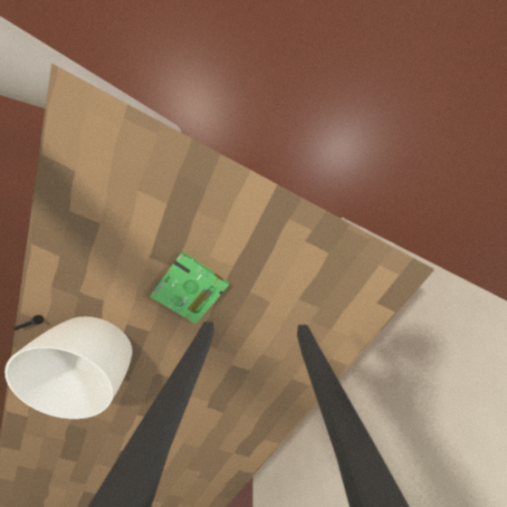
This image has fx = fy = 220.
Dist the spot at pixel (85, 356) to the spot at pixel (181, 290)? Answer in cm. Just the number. 13.6
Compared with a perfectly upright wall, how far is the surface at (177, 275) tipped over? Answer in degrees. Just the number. 90
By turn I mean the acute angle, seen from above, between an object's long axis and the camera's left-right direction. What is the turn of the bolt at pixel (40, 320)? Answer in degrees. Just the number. 22
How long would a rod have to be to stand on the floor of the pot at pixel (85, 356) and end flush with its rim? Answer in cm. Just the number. 6.4
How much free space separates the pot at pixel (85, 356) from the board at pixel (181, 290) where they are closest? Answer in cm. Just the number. 8.3
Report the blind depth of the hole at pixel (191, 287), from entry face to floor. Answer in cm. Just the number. 0.4
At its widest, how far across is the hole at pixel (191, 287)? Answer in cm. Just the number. 2.3
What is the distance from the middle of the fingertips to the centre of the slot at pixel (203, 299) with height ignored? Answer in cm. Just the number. 10.3
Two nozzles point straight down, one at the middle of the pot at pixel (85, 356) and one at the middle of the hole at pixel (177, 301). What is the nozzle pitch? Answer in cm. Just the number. 17.1
